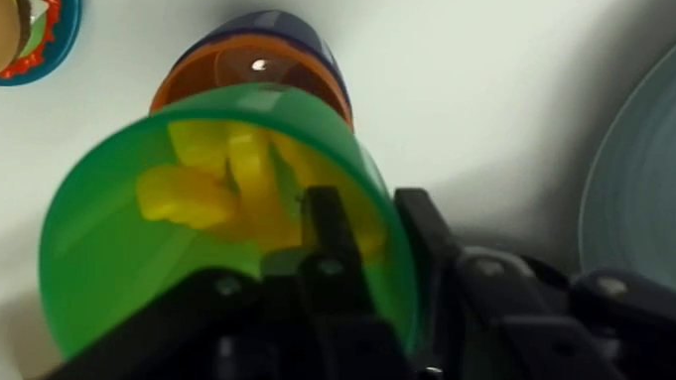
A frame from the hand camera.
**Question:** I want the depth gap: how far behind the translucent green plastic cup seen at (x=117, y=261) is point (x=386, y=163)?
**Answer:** 19.9 cm

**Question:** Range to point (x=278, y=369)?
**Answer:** 12.5 cm

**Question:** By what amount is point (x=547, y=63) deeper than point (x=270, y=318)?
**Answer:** 23.2 cm

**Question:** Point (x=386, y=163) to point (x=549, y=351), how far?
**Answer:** 28.1 cm

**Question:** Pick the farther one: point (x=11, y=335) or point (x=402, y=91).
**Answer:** Point (x=11, y=335)

